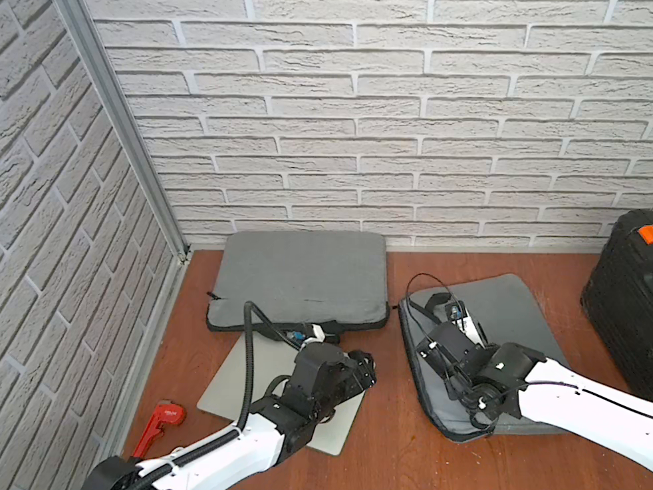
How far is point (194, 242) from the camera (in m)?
1.264
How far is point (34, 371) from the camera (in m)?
0.752
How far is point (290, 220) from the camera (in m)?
1.211
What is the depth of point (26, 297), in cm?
73.3
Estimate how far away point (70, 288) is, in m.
0.839
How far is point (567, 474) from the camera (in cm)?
88.3
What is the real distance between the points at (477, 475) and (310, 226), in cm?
70.9
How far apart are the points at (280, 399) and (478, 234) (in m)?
0.748
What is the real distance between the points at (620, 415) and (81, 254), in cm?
89.2
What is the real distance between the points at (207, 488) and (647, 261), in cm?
78.6
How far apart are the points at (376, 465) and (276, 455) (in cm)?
32.1
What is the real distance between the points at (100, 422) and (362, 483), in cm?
52.4
